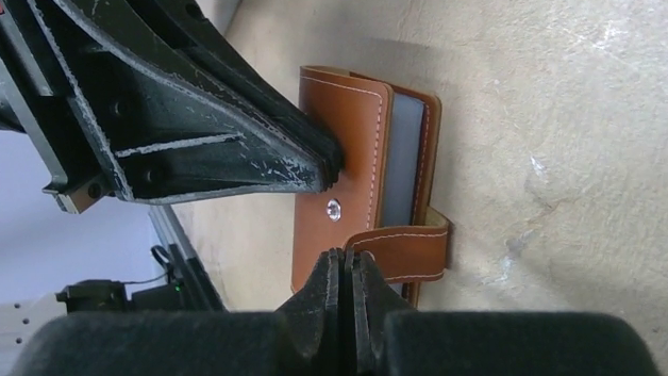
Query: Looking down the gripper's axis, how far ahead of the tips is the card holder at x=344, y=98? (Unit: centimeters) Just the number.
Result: 4.9
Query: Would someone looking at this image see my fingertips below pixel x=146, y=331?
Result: no
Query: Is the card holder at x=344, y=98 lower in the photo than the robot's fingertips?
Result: no
